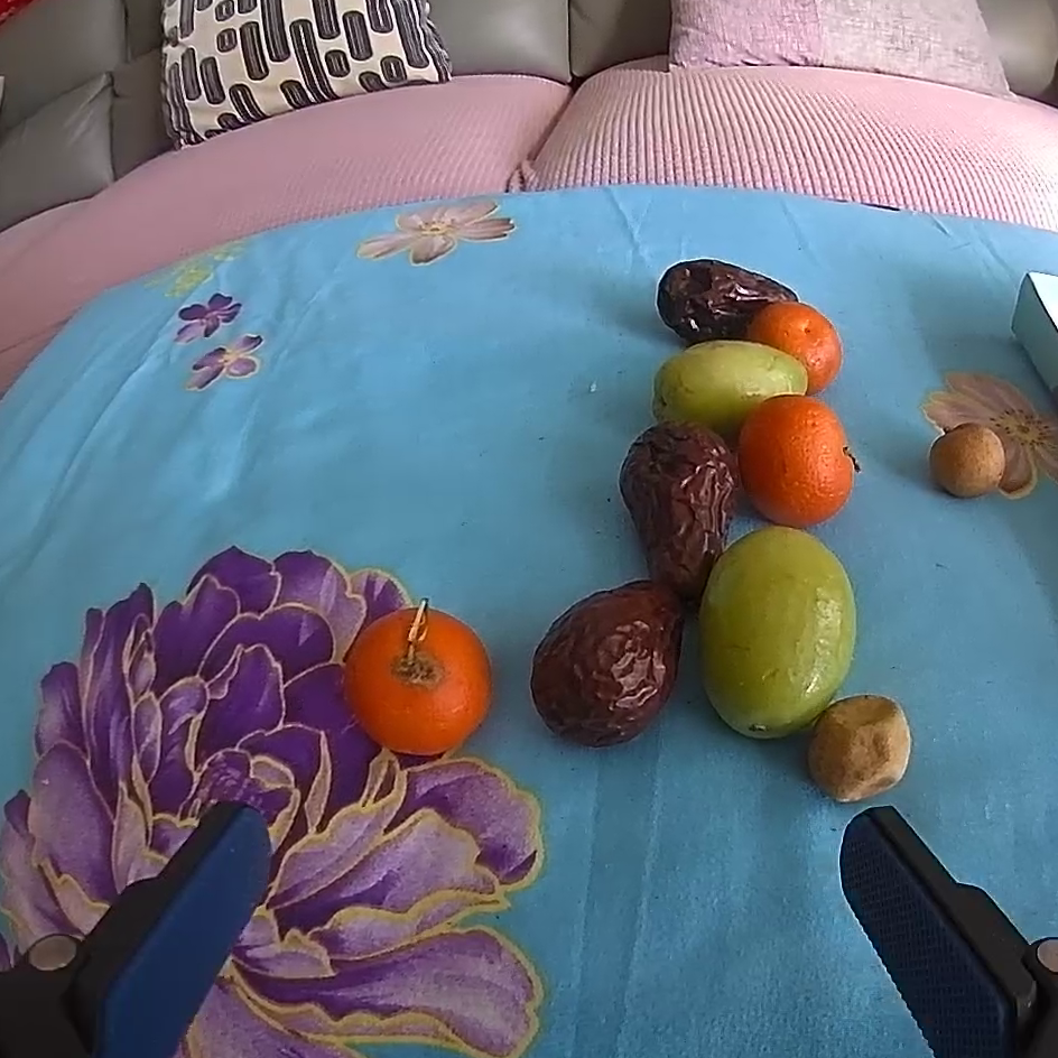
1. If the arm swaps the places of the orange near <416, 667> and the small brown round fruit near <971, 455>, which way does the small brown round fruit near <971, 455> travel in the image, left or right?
Left
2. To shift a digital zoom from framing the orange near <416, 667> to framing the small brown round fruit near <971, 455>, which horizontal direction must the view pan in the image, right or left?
Right
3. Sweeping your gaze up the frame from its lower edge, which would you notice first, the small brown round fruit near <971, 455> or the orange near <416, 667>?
The orange
